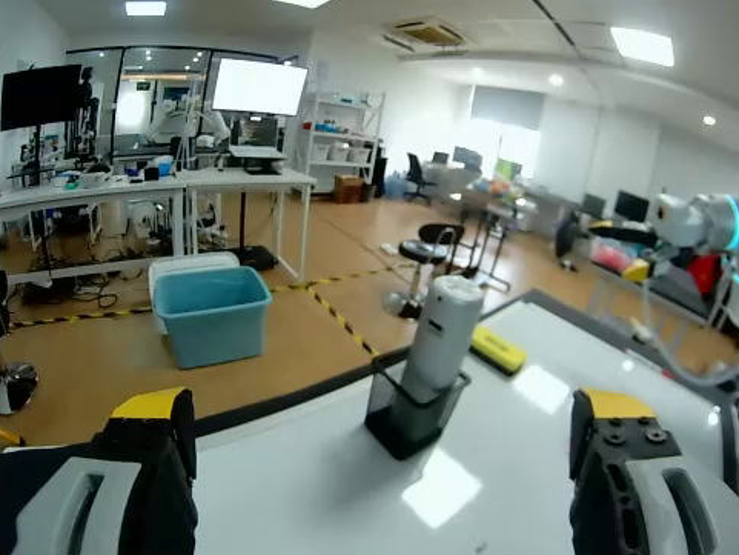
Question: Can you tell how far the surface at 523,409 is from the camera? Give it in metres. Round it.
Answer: 0.4 m

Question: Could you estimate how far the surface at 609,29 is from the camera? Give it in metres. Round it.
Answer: 1.7 m

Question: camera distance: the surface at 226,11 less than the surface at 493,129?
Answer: Yes

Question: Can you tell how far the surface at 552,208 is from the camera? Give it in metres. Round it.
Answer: 4.6 m

